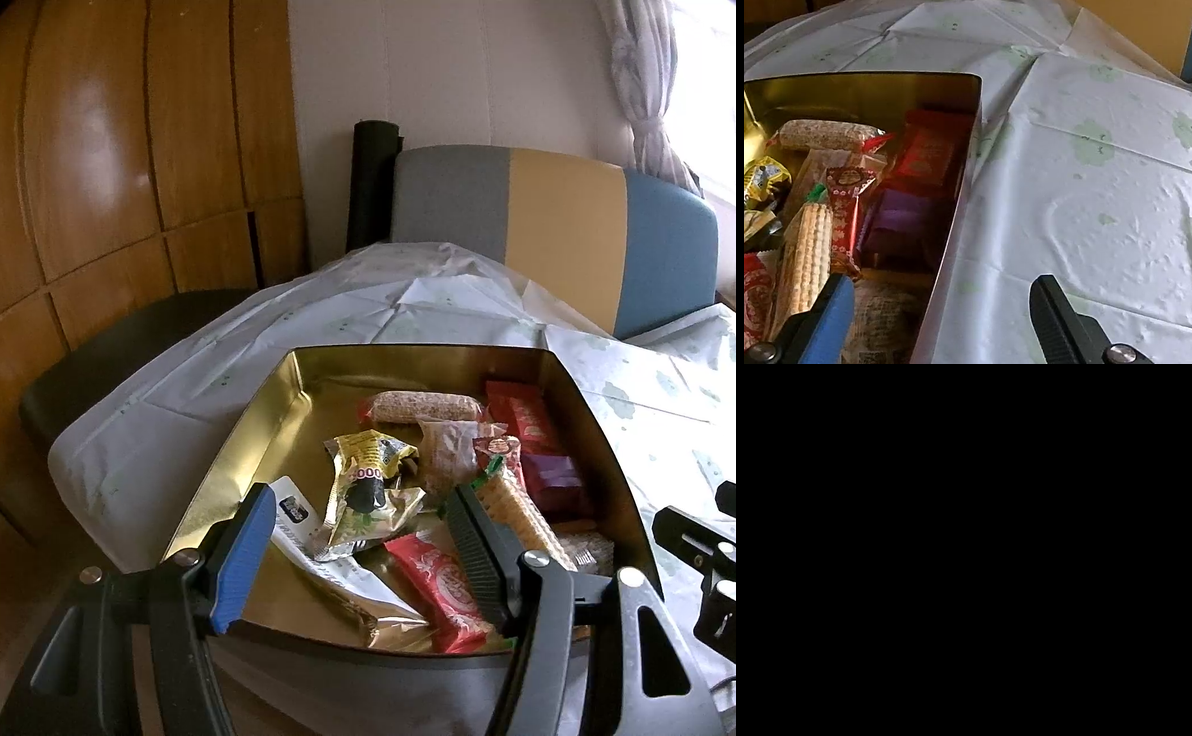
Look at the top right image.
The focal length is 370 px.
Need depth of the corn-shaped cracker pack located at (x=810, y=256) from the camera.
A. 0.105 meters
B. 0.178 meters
B
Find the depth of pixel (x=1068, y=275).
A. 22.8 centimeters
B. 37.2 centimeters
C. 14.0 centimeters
A
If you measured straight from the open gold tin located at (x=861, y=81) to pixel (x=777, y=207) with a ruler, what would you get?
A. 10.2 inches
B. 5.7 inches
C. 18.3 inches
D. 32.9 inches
B
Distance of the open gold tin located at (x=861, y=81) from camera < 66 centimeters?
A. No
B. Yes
B
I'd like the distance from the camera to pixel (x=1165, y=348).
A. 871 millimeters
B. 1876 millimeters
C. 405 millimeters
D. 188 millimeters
D
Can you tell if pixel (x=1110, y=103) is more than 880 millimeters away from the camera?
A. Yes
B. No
B
